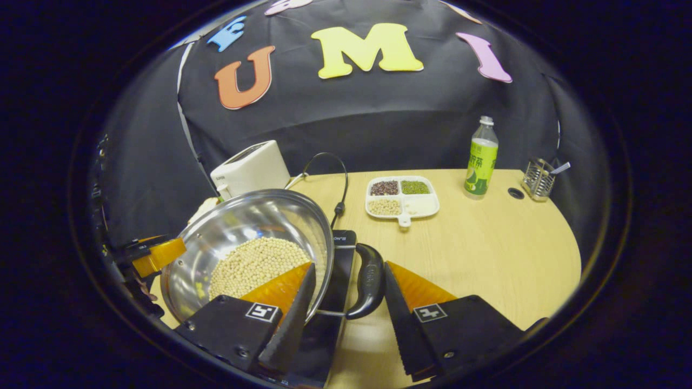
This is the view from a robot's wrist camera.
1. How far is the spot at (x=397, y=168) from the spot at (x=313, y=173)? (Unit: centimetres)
approx. 30.8 cm
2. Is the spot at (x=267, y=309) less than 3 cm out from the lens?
no
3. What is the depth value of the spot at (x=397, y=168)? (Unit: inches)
approx. 22.9 in
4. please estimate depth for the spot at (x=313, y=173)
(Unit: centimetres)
approx. 63.9 cm
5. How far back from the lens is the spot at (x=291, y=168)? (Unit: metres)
approx. 0.646 m
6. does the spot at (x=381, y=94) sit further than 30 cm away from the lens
yes
